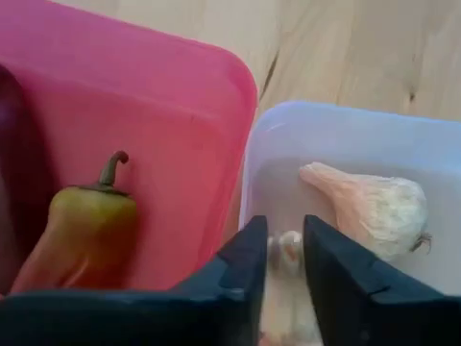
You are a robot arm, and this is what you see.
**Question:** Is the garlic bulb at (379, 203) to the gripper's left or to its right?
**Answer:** Confirmed: right.

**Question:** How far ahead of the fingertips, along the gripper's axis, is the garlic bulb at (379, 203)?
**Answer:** 2.7 centimetres.

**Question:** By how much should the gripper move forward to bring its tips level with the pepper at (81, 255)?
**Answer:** About 2.1 centimetres along the axis.

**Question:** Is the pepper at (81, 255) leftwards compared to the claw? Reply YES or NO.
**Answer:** YES

